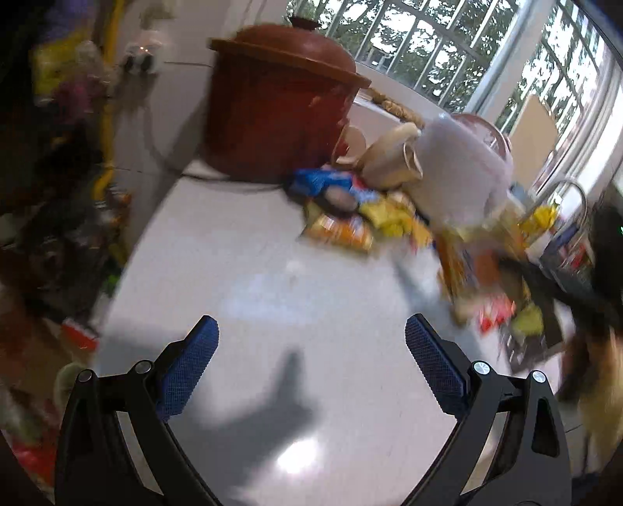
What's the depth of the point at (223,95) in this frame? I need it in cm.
22.5cm from the camera.
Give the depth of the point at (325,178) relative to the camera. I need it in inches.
Somewhere near 11.7in.
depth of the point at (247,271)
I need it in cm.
Maybe 22.3cm.
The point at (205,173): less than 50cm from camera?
yes
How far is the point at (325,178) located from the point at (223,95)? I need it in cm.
About 16.8cm.
